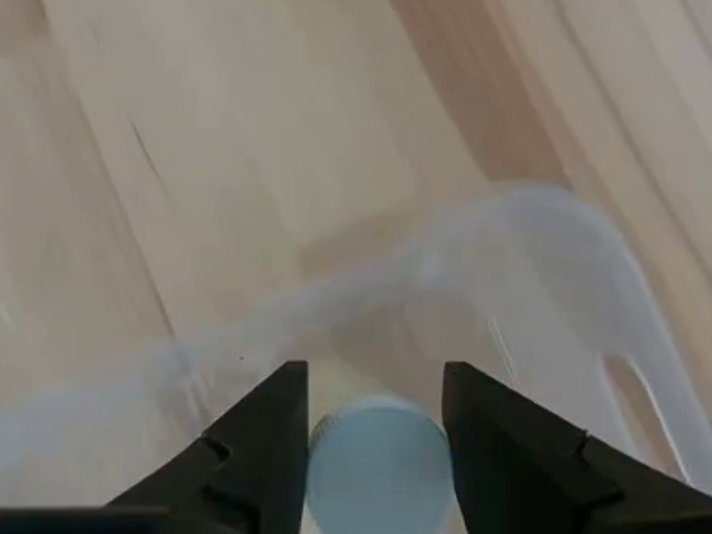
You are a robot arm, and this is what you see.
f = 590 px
Question: How far is the point at (x=505, y=8) from where the picture was taken?
Answer: I'd estimate 0.202 m.

Question: What's the 3D distance the point at (x=240, y=240) to the point at (x=153, y=402)?
Answer: Looks like 0.059 m.

Question: What distance is the point at (x=202, y=387) from the camera at?
Answer: Looks like 0.186 m.

Question: What's the distance to the point at (x=296, y=153) from the camera position?
Answer: It's 0.196 m away.

